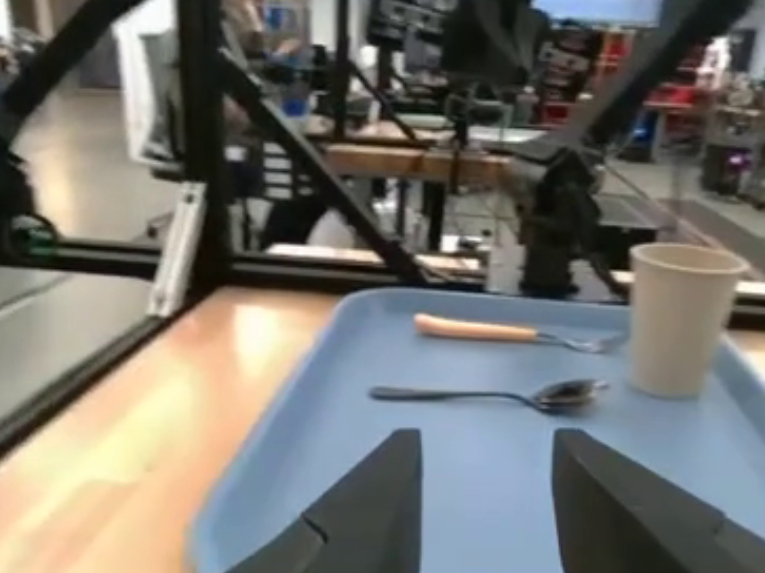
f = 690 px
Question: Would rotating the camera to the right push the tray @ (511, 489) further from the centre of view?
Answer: no

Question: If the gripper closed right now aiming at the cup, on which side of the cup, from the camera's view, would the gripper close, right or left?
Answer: left

